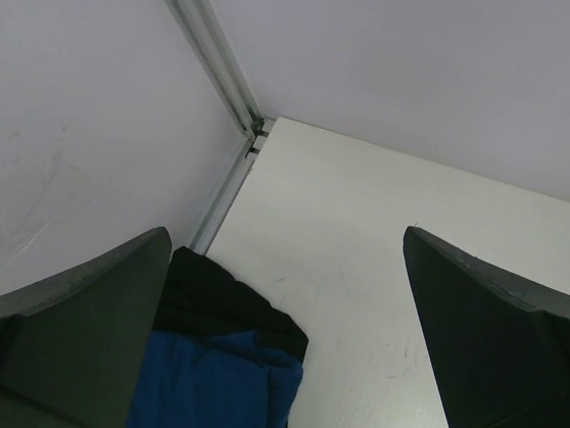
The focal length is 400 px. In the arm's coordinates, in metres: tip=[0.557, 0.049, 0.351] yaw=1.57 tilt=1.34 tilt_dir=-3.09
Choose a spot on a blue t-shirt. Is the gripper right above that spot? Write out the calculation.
Blue t-shirt: at (217, 387)
Spot straight below the gripper: (348, 332)
Offset right in the image: about -0.119 m
Offset up in the image: about -0.056 m
Image right, in the arm's axes = (cos(yaw), sin(yaw)) = (cos(1.57), sin(1.57)) = (0.001, 1.000)
Image up, in the arm's axes = (-sin(yaw), cos(yaw)) = (-1.000, 0.001)
Move = offset right * image right + offset up * image up = -0.119 * (0.001, 1.000) + (-0.056) * (-1.000, 0.001) = (0.056, -0.119) m
New position = tip + move = (0.557, 0.049) + (0.056, -0.119) = (0.613, -0.070) m
Distance to move = sqrt(0.056^2 + (-0.119)^2) = 0.132 m
Lined up (within 0.02 m)? 0.132 >= 0.02, so no
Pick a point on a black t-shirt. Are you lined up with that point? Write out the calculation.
Black t-shirt: at (221, 295)
Spot straight below the gripper: (348, 332)
Offset right in the image: about -0.145 m
Offset up in the image: about 0.041 m
Image right, in the arm's axes = (cos(yaw), sin(yaw)) = (cos(1.57), sin(1.57)) = (0.001, 1.000)
Image up, in the arm's axes = (-sin(yaw), cos(yaw)) = (-1.000, 0.001)
Move = offset right * image right + offset up * image up = -0.145 * (0.001, 1.000) + 0.041 * (-1.000, 0.001) = (-0.041, -0.145) m
New position = tip + move = (0.557, 0.049) + (-0.041, -0.145) = (0.516, -0.096) m
Distance to move = sqrt((-0.041)^2 + (-0.145)^2) = 0.151 m
Lined up (within 0.02 m)? 0.151 >= 0.02, so no
